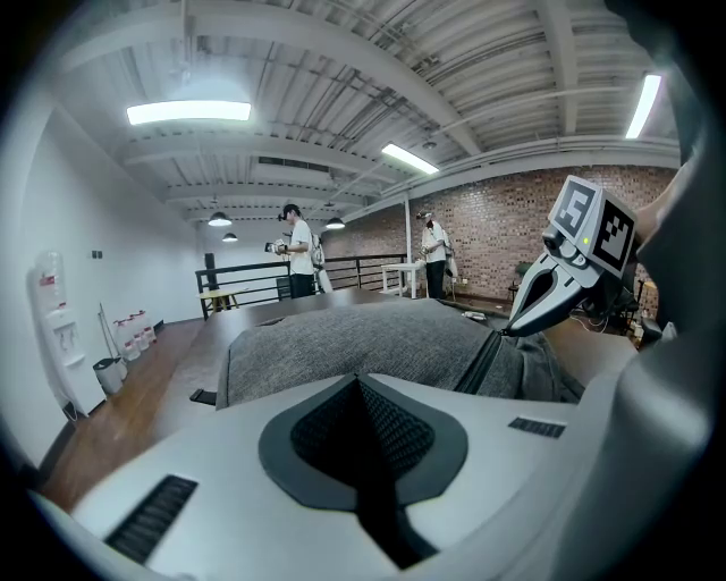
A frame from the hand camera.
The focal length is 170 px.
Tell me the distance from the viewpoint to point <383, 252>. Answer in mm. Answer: 5196 mm
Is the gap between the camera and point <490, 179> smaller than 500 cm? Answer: yes
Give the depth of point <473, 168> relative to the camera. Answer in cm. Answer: 273.6 cm
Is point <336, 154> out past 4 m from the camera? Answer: no
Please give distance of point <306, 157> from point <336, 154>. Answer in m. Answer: 0.624 m
